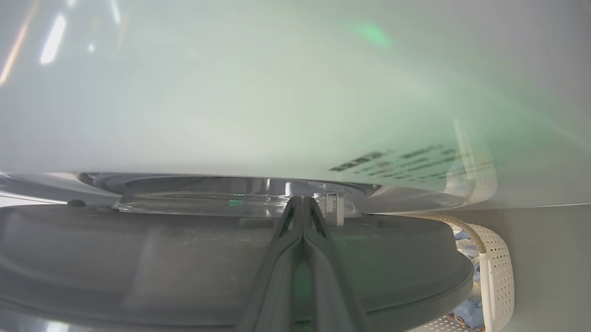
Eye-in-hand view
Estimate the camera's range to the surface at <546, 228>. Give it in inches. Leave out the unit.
14.3
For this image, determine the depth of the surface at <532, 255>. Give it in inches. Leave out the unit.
14.8
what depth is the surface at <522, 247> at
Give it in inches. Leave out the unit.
15.3
